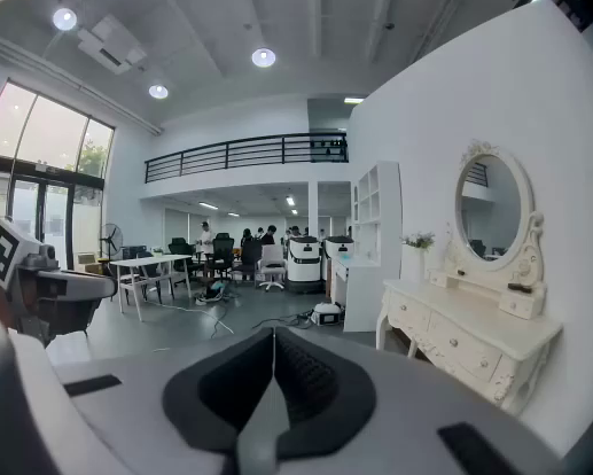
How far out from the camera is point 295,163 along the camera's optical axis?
400.6cm

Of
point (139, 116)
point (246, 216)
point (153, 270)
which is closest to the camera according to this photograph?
point (153, 270)

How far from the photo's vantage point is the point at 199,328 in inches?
64.76

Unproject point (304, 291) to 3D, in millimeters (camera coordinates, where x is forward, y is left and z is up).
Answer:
(3178, -163, -1029)

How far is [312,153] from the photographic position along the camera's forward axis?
13.725 ft

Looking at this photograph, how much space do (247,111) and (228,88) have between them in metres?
0.855

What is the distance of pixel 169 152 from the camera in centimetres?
419.9

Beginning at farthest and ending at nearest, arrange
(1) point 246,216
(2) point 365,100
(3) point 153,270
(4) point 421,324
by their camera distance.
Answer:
(1) point 246,216 > (2) point 365,100 > (3) point 153,270 > (4) point 421,324

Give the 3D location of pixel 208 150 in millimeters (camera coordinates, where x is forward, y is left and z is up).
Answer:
(4182, 2429, 2482)

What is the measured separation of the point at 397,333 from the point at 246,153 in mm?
4793

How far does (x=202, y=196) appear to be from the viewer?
4760mm

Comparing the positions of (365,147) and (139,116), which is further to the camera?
(139,116)

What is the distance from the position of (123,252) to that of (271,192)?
4369 millimetres

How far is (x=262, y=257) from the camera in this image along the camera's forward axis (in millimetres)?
3592

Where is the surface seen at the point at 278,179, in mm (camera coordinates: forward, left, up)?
(4016, 422, 1396)

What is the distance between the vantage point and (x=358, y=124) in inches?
118.69

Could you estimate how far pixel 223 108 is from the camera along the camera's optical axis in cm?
417.9

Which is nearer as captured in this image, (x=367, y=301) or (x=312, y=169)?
(x=367, y=301)

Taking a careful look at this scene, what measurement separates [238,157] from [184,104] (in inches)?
105.27

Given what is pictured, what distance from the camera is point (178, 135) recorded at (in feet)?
13.746

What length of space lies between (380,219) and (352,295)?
0.859m

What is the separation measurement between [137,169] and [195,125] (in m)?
2.306
